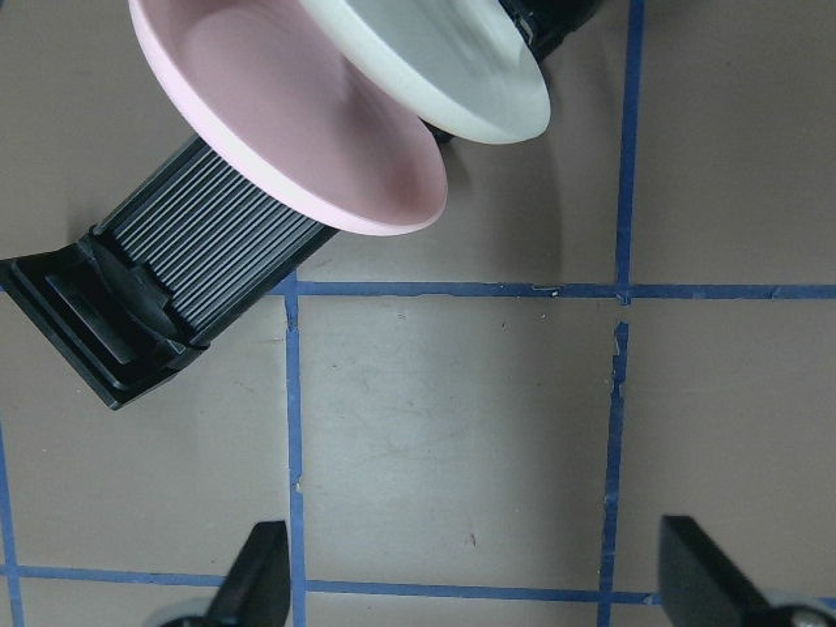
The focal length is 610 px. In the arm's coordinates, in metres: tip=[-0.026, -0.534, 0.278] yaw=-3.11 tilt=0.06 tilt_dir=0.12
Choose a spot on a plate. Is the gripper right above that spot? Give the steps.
Plate: pixel (259, 81)
Where the gripper would land: (463, 348)
Gap right in the image ≈ -0.107 m
Gap up in the image ≈ 0.163 m
Image right, in the arm's axes = (cos(yaw), sin(yaw)) = (cos(-3.11), sin(-3.11)) = (-1.000, -0.032)
Image up, in the arm's axes = (-sin(yaw), cos(yaw)) = (0.032, -1.000)
Move = gap right · image right + gap up · image up = -0.107 · (-1.000, -0.032) + 0.163 · (0.032, -1.000) = (0.112, -0.160) m
Target = tip + move = (-0.026, -0.534) + (0.112, -0.160) = (0.086, -0.694) m
Distance to move = √(0.112² + (-0.160)²) = 0.195 m
Lined up (within 0.02 m)? 0.195 ≥ 0.02, so no
